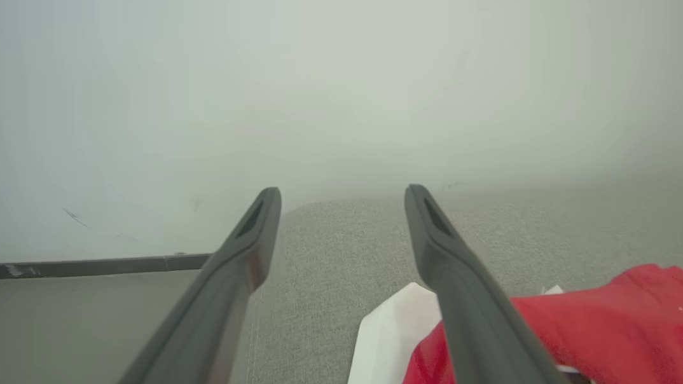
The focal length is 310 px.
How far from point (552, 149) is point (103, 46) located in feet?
2.912

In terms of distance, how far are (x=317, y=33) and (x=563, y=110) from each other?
51.6 centimetres

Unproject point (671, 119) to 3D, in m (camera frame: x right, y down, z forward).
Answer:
(0.730, -0.160, 0.701)

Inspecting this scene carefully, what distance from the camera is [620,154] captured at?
29.08 inches

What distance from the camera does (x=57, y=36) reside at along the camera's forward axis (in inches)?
19.14

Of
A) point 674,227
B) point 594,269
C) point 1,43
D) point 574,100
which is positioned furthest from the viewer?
point 574,100

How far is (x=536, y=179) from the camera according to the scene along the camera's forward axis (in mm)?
752

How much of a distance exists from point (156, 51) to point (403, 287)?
1.762ft

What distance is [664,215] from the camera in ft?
1.290

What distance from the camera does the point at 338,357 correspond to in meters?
0.233

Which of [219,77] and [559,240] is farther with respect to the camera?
[219,77]

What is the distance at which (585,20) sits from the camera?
562mm

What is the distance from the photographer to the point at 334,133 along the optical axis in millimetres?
633

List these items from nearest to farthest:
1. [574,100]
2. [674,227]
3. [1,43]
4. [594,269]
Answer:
[594,269] → [674,227] → [1,43] → [574,100]

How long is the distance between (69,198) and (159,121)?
0.284m

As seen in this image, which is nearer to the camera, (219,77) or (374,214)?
(374,214)

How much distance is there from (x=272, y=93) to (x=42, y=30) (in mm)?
375

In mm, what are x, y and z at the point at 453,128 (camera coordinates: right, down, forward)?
(227, -128, 657)

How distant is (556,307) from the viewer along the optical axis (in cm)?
14.8

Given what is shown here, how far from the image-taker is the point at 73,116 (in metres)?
0.553

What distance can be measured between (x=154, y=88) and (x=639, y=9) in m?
0.863

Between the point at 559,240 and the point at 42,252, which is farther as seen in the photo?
the point at 42,252

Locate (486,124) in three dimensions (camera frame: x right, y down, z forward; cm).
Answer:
(29.6, -13.6, 66.0)
